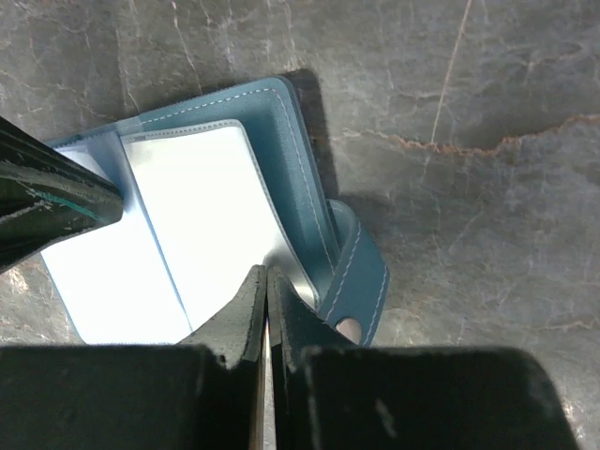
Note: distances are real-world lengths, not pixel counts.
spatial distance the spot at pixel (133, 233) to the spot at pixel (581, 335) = 0.164 meters.
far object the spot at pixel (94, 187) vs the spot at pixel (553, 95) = The spot at pixel (94, 187).
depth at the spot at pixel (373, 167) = 0.126 meters.
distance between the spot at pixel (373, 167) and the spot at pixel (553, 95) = 0.048 meters.
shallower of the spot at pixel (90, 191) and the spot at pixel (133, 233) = The spot at pixel (90, 191).
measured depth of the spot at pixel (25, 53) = 0.156 meters.
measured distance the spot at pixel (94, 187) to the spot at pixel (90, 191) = 0.002 meters.
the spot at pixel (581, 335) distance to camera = 0.124 meters.
